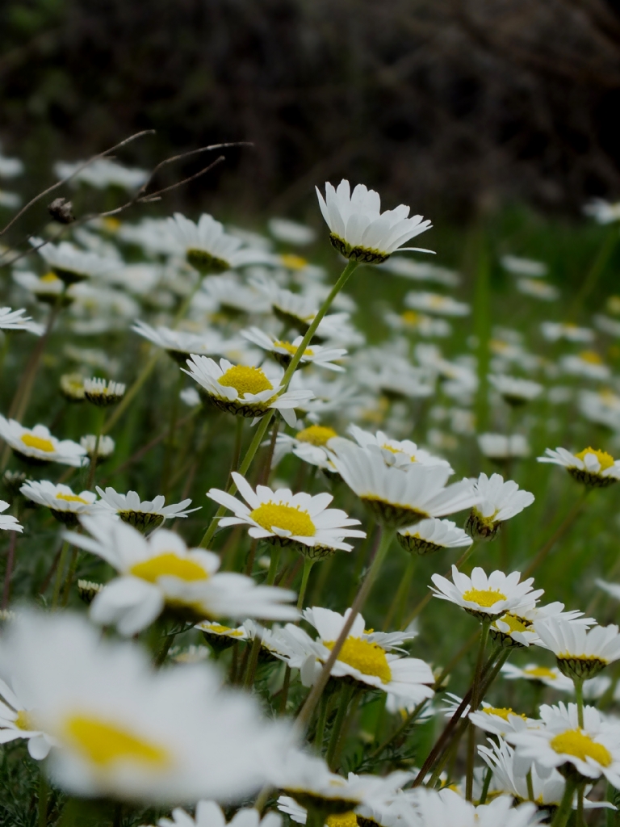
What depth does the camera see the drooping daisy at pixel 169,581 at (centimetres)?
about 24.6 centimetres
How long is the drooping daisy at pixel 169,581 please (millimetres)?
about 42 millimetres
